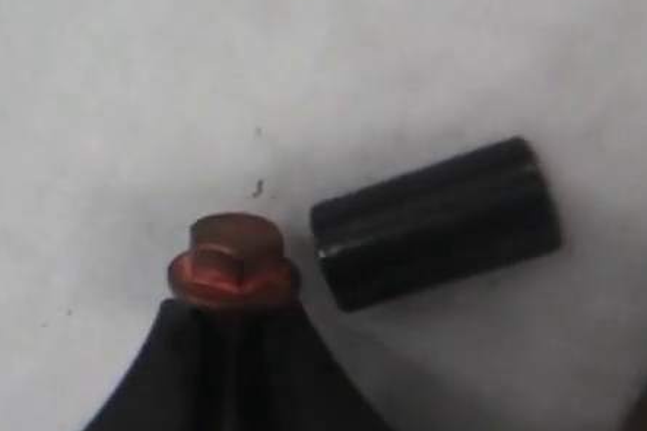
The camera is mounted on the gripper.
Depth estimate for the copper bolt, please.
around 10 centimeters
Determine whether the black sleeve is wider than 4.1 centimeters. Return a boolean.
false
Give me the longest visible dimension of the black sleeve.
around 3 centimeters
